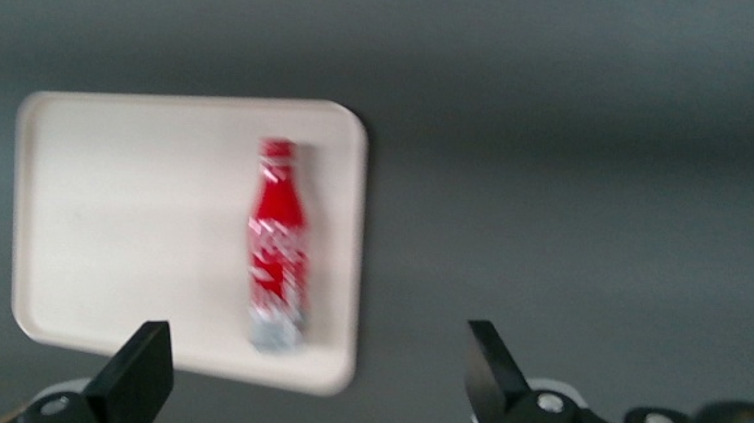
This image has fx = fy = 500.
Q1. What does the bottle at 277,230 measure across? No need to be exact. Don't use digits.
A1. Five centimetres.

Q2. Would a 50 centimetres slot accommodate the tray at 138,184 widthwise? Reply YES or NO.
A2. YES.

Q3. Which one is less deep in the scene, the bottle at 277,230 or the tray at 138,184?
A3. The bottle.

